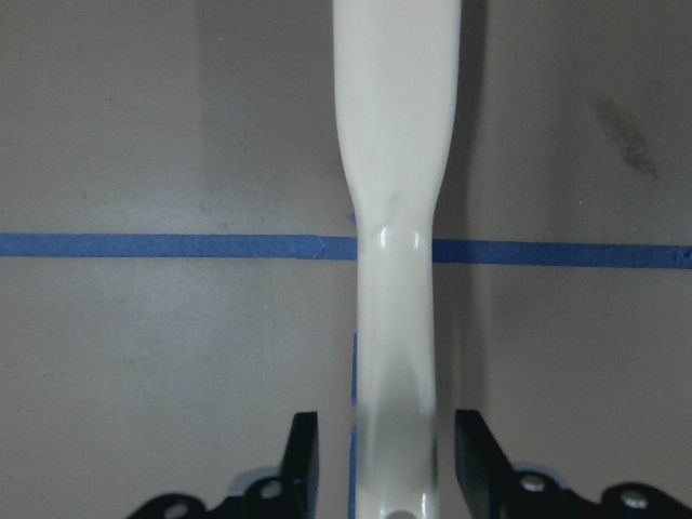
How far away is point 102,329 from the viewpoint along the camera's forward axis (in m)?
0.220

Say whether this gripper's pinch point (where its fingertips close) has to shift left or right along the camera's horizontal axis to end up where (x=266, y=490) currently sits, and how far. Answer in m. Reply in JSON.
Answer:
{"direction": "left", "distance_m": 0.030}

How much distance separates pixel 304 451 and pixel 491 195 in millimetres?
131

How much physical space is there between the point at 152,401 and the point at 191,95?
0.134 m

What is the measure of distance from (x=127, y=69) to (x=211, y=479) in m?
0.181

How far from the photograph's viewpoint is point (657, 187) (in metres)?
0.210

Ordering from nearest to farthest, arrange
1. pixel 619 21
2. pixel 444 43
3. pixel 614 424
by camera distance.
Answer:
pixel 444 43 < pixel 619 21 < pixel 614 424

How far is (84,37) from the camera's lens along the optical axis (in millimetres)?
201

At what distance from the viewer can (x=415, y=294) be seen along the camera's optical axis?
0.150 m

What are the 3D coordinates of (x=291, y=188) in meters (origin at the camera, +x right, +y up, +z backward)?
(-0.024, 0.030, -0.210)

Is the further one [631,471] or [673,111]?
[631,471]

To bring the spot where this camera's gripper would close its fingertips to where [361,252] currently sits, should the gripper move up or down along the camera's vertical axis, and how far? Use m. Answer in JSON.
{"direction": "up", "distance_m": 0.060}

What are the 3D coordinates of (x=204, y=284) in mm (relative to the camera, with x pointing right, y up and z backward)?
(-61, -11, -216)

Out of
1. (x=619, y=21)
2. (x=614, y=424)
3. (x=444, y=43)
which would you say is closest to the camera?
(x=444, y=43)

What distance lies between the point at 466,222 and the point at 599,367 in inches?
3.47

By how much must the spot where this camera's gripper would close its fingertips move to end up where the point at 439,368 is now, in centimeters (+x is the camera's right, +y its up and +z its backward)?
(2.8, 1.0, -6.1)

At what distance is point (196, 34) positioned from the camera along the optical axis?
201 mm

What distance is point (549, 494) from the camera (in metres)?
0.107

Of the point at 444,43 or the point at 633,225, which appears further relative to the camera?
the point at 633,225

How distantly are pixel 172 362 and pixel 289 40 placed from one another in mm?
145

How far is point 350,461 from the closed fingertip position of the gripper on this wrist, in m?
0.075

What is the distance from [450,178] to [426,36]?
0.232ft

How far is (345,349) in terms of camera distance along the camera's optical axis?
22.0cm

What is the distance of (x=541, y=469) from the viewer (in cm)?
22.8

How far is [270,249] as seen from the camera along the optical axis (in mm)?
213

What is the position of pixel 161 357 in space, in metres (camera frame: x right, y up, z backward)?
(-0.082, -0.043, -0.221)
